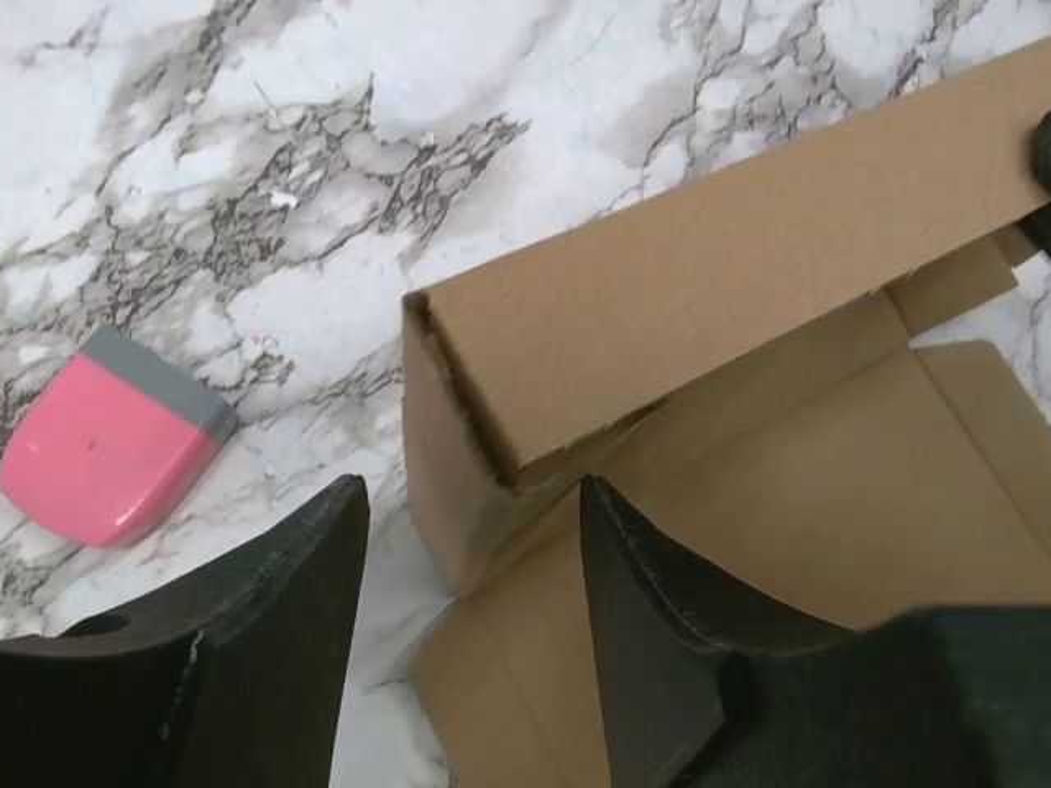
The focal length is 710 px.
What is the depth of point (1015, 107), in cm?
12.6
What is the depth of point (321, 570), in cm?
10.7
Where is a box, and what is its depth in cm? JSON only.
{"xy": [670, 352], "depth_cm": 10.1}
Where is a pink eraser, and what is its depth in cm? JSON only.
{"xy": [119, 435], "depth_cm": 18.7}
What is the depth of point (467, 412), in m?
0.101
